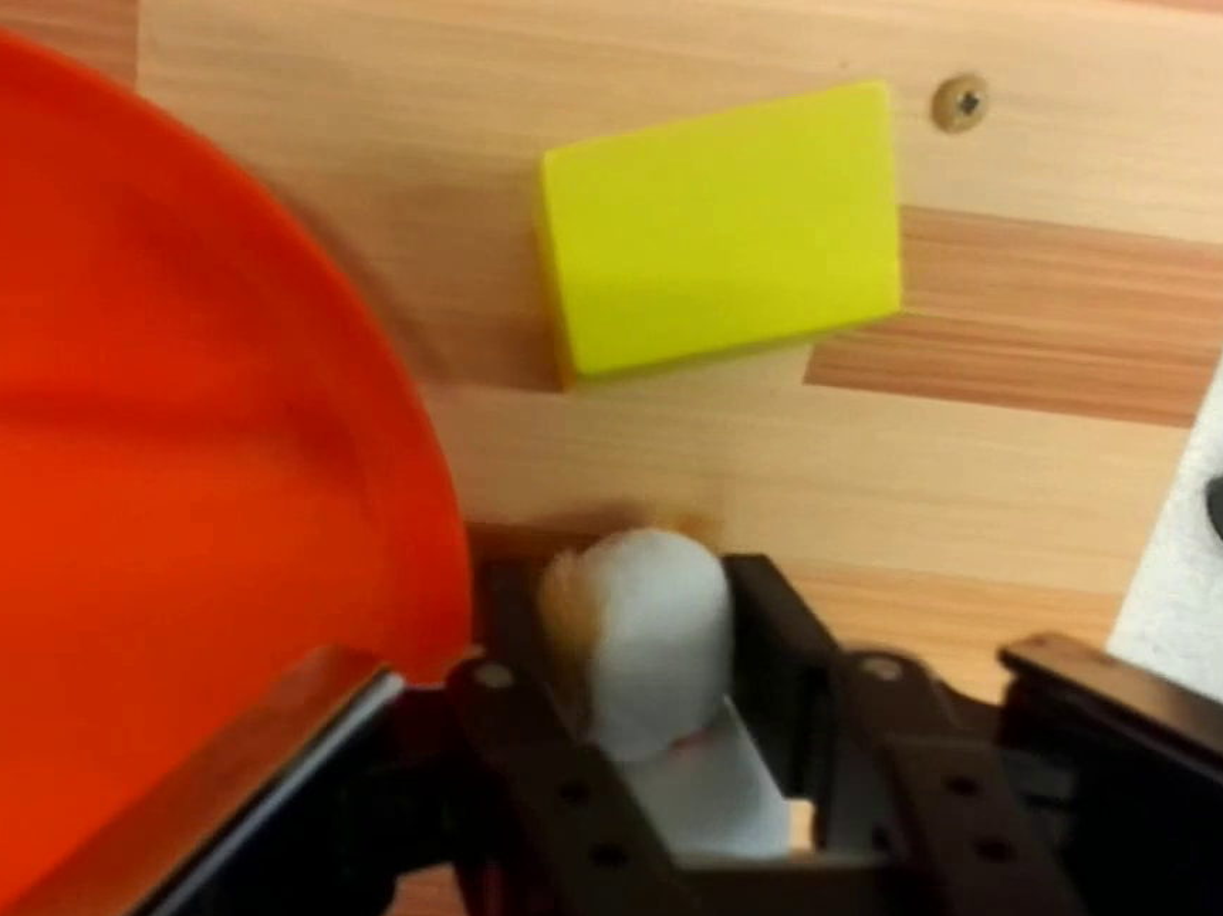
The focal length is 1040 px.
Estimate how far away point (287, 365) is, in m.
0.164
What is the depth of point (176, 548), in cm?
17.6
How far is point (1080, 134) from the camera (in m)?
0.150
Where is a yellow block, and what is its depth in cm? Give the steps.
Location: (727, 233)
Opposite edges: (544, 269), (896, 199)
Size in the image = √((896 − 544)² + (269 − 199)²) = 359 px
Real size ≈ 4.3 cm
Distance = focal length × real size / size in the image = 1040 × 4.3 / 359 = 12.5 cm
